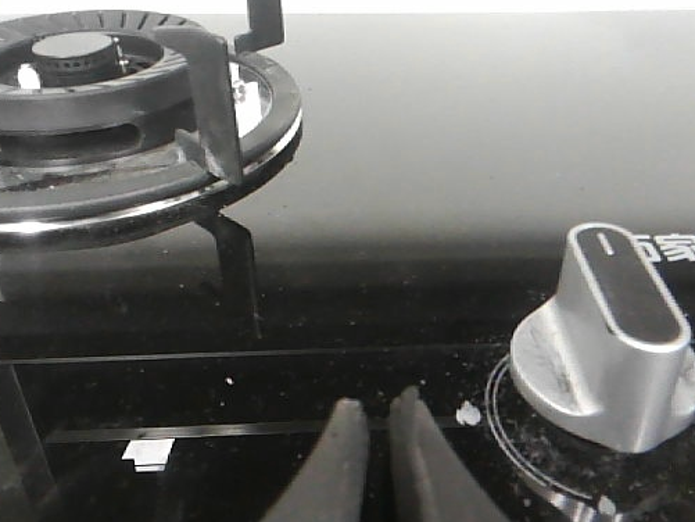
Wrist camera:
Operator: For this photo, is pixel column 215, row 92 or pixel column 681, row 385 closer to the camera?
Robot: Pixel column 681, row 385.
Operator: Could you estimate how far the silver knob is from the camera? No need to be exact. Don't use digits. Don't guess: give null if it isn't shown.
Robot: Five inches.
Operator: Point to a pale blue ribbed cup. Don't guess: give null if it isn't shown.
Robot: null
